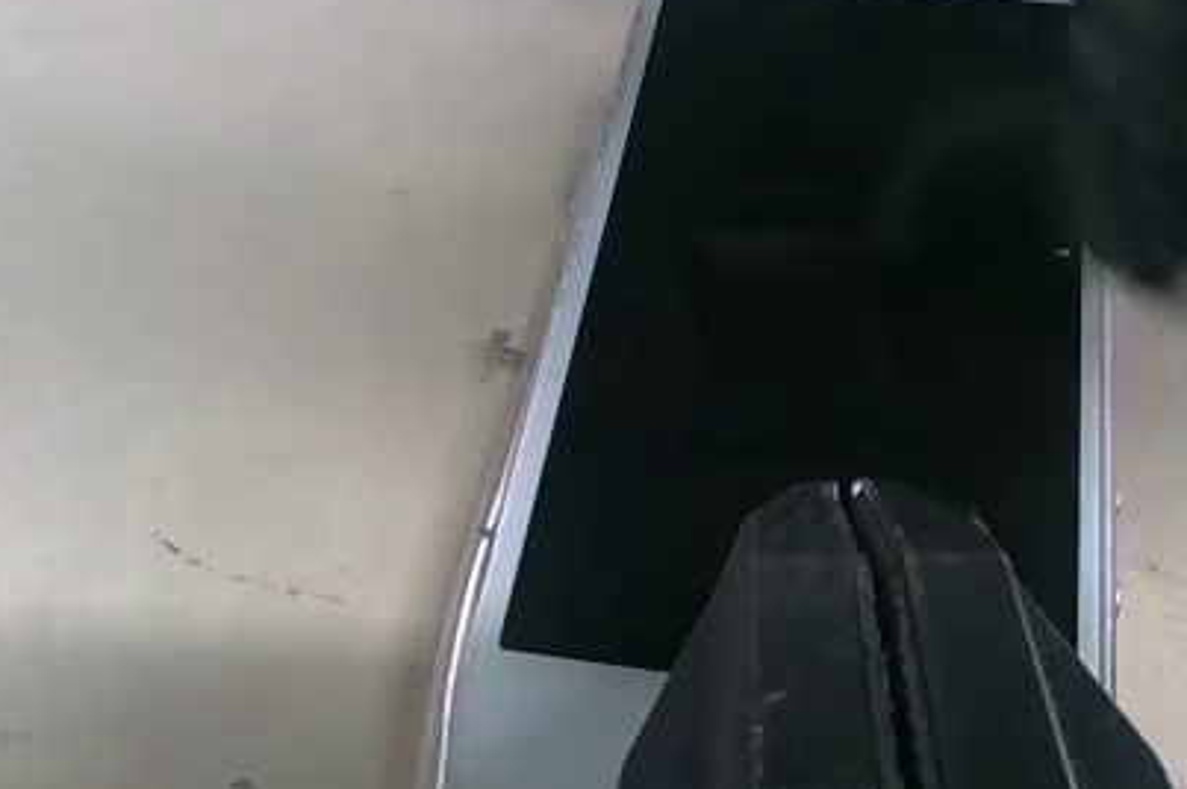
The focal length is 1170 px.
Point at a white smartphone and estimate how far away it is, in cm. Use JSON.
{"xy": [782, 313], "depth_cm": 11.7}
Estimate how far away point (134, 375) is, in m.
0.119
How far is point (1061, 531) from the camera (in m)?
0.107
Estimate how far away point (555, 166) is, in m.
0.139
